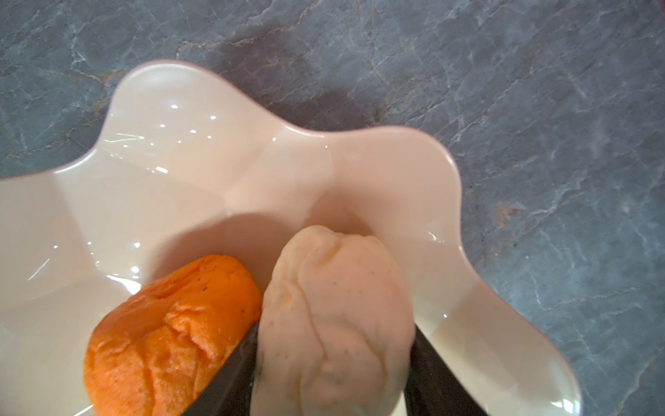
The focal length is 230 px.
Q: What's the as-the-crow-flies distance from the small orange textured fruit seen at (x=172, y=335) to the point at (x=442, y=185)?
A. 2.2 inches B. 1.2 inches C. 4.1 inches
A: C.
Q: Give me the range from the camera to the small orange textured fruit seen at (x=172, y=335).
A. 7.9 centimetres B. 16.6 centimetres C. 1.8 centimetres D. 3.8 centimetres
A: A.
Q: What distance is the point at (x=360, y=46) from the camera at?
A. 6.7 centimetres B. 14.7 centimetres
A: B.
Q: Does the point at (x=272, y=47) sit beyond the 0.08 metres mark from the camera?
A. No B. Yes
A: B.
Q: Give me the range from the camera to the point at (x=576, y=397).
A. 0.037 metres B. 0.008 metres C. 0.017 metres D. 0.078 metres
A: D.
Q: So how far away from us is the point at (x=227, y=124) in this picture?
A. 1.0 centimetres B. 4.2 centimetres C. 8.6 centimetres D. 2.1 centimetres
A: C.
